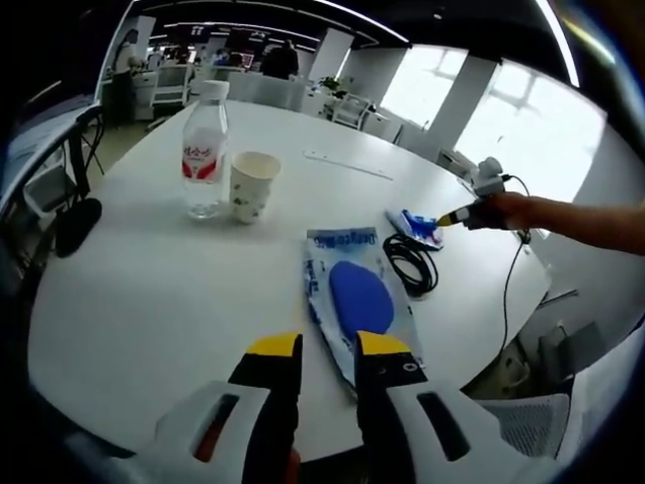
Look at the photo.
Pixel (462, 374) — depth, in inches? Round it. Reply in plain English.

The camera is separated from pixel (462, 374) by 8 inches.

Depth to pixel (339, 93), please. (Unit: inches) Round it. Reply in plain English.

Seen from the camera, pixel (339, 93) lies at a depth of 113 inches.

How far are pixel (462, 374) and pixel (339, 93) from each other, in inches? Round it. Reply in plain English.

Between pixel (462, 374) and pixel (339, 93), the distance is 147 inches.

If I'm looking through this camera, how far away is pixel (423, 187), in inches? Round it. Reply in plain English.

The depth of pixel (423, 187) is 28 inches.

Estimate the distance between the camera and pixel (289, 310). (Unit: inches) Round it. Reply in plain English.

From the viewpoint of this photo, pixel (289, 310) is 8 inches away.

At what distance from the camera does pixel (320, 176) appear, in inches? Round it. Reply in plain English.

The depth at pixel (320, 176) is 18 inches.

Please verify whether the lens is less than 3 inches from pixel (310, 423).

no

